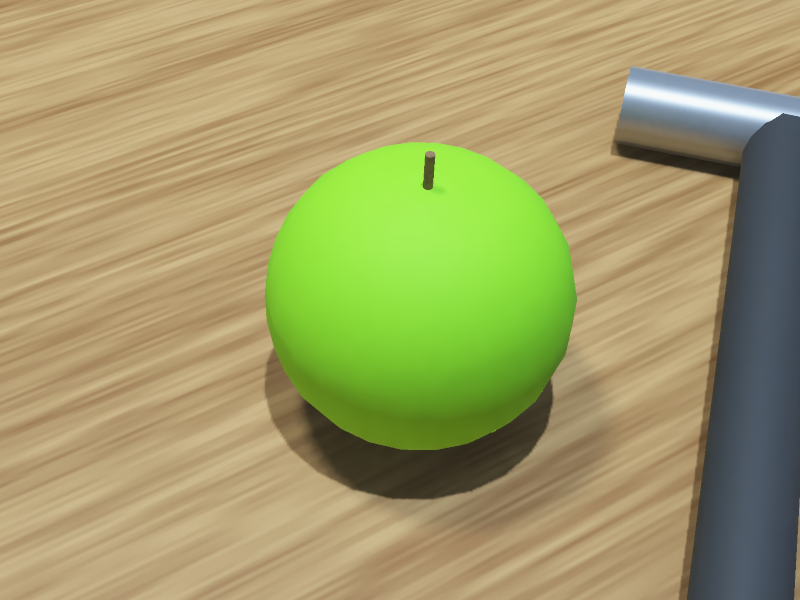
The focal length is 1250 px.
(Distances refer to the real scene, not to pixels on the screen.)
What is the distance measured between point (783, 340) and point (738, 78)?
0.162 meters

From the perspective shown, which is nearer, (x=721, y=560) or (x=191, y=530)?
(x=721, y=560)

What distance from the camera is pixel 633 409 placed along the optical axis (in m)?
0.358

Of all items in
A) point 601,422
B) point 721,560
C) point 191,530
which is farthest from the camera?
point 601,422

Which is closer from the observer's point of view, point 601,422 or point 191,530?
point 191,530

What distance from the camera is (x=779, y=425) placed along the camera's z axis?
1.061ft

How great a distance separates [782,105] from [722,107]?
0.020m

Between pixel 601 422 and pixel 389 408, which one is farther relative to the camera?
pixel 601 422

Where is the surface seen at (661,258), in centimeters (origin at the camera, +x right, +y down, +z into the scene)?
(8.4, -1.3, 40.2)

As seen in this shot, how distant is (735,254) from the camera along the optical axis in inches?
14.91

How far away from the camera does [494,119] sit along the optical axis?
450 millimetres

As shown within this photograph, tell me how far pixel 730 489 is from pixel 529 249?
7.8 centimetres

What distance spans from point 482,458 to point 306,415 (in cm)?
5.1

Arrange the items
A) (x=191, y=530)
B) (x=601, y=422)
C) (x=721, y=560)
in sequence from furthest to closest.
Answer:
(x=601, y=422)
(x=191, y=530)
(x=721, y=560)

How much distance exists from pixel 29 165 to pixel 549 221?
19.5 cm

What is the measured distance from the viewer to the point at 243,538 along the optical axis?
32.3cm

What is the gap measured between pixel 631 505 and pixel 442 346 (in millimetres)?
79

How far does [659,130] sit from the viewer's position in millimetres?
425

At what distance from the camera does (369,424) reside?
0.312 m

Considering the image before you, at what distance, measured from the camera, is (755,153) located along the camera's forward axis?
40.8cm

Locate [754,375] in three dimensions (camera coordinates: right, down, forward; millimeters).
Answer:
(95, 20, 335)

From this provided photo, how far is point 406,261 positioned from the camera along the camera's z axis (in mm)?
295

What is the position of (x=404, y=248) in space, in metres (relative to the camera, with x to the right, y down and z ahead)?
(0.001, -0.012, 0.296)
